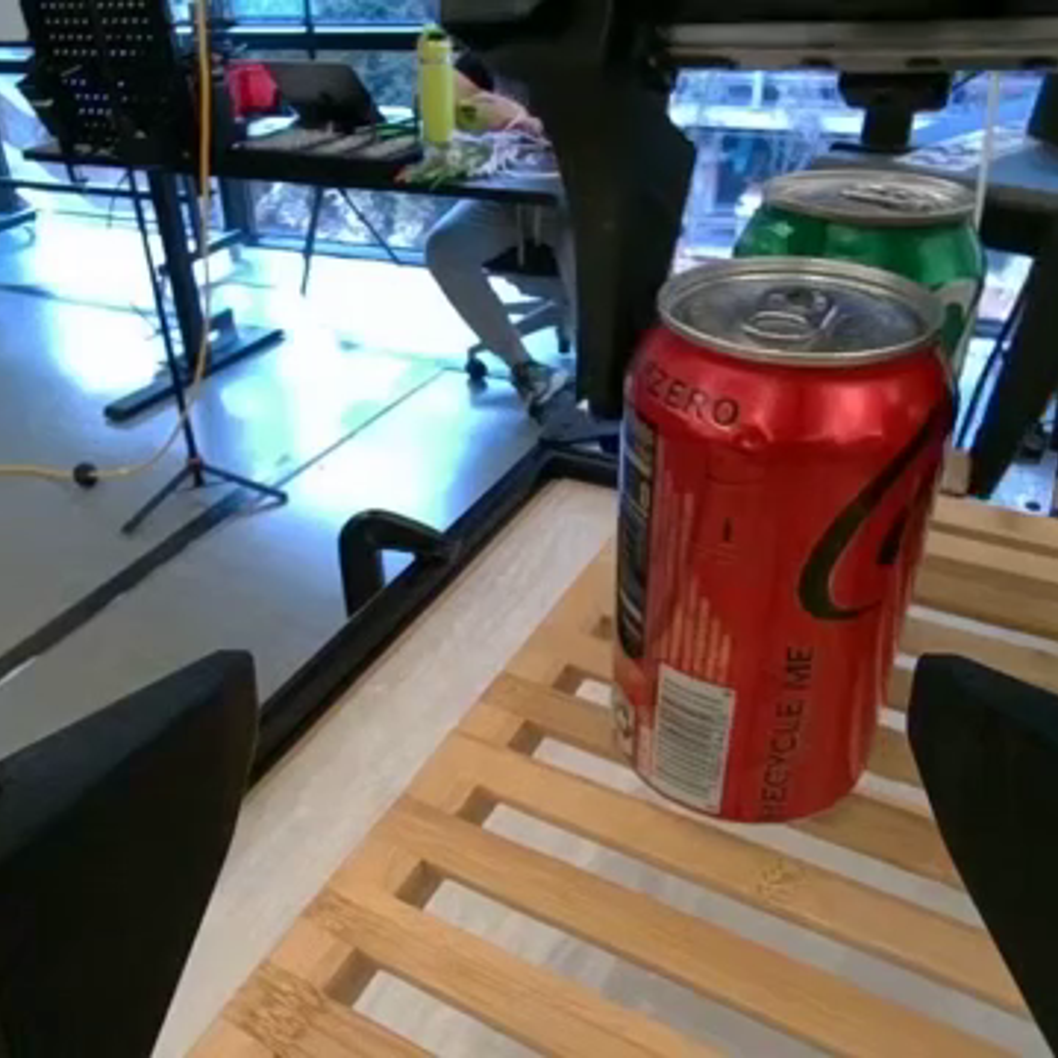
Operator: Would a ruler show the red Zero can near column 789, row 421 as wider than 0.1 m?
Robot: No
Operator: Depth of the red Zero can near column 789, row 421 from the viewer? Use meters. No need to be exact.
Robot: 0.17 m
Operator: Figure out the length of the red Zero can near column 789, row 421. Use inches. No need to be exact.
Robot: 5 in
